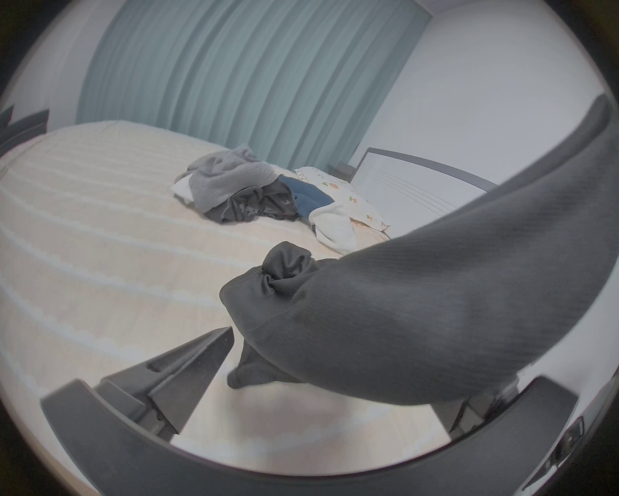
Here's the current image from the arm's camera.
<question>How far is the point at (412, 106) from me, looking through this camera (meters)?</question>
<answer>0.834</answer>
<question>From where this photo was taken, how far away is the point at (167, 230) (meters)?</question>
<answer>0.225</answer>
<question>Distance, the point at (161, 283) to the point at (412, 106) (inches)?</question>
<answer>60.1</answer>
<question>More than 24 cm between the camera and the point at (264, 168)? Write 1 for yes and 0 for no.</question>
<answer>1</answer>
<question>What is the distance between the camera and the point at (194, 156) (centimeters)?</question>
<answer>56.9</answer>
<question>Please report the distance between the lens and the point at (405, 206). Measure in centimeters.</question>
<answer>73.4</answer>
